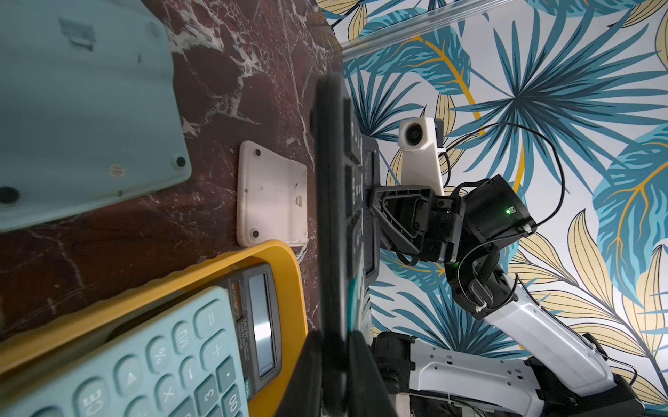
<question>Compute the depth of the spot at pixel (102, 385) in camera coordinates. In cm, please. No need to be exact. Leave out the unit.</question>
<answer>11</answer>
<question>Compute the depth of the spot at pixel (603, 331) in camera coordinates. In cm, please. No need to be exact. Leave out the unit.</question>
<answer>58</answer>
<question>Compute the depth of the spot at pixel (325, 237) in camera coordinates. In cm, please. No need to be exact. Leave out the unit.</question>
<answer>8</answer>
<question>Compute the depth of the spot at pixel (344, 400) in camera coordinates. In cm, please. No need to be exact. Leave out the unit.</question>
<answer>8</answer>
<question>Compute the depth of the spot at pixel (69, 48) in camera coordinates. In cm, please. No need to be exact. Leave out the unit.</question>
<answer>12</answer>
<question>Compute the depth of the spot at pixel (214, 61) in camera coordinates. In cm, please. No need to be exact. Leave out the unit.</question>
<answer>25</answer>
